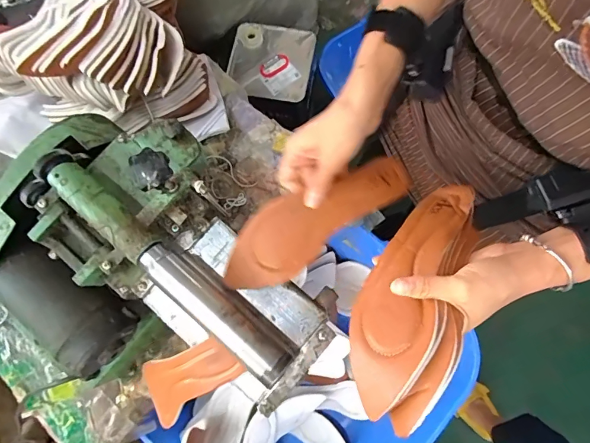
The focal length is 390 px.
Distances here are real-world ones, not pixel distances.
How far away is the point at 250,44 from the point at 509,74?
3.144 feet

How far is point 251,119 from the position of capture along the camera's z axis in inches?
27.71

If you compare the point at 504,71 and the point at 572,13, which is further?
the point at 504,71

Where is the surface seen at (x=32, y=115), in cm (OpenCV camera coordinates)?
(-43.4, -17.7, 67.3)

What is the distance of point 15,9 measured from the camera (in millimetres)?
799

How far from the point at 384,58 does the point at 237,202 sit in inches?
14.83

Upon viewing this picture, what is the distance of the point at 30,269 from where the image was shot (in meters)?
0.474

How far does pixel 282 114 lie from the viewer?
45.80 inches

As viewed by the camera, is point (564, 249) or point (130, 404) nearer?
point (564, 249)

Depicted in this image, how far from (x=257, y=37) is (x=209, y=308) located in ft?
3.199

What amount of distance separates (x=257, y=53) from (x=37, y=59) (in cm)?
71.6

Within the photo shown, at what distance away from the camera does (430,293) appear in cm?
31.7

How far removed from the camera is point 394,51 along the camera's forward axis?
13.92 inches

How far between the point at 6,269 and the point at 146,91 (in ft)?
0.941

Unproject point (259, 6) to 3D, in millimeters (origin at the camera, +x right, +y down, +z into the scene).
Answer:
(-104, -637, 1161)

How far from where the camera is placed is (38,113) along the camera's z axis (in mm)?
675

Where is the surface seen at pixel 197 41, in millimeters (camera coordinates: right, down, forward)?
(-270, -505, 1106)

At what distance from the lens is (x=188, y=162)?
0.459 meters

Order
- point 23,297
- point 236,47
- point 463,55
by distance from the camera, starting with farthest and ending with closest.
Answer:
point 236,47, point 23,297, point 463,55

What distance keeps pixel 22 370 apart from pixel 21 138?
0.369 meters

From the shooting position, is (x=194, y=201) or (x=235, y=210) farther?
(x=235, y=210)

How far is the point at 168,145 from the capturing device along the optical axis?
1.511 feet

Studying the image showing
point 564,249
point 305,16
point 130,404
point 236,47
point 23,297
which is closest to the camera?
point 564,249
